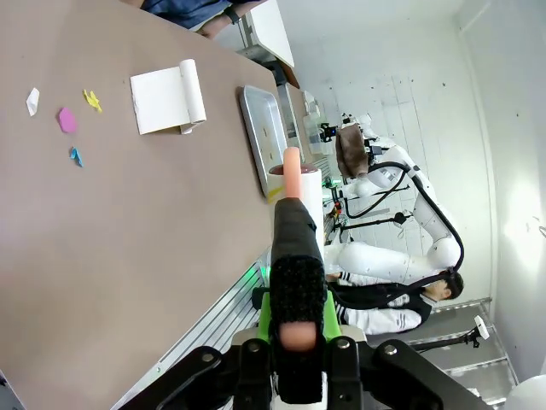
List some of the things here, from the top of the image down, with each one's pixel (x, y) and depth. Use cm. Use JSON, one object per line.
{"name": "yellow crumpled paper", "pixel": [91, 98], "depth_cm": 36.9}
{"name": "white crumpled paper", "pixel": [32, 99], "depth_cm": 27.5}
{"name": "metal tray", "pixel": [260, 108], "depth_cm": 99.8}
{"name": "clear plastic container", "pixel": [311, 122], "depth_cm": 237.3}
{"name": "blue crumpled paper", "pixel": [75, 155], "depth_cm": 33.8}

